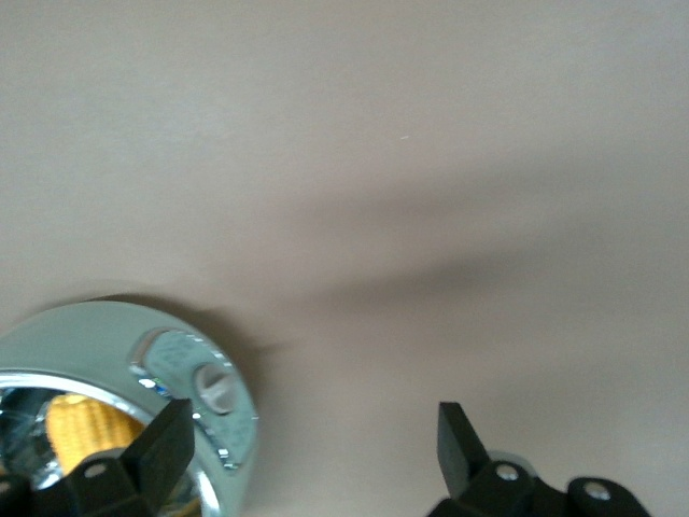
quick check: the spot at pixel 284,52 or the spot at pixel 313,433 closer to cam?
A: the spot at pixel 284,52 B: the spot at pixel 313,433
A
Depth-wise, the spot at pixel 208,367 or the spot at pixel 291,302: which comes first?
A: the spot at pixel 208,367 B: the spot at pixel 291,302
A
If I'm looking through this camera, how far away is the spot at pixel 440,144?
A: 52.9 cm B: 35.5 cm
B
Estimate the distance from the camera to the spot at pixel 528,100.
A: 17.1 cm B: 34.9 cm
B
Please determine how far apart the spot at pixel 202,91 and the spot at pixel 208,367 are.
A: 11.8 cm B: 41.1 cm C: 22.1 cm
C
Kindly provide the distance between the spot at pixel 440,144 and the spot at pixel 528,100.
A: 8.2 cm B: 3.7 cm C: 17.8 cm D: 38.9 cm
A
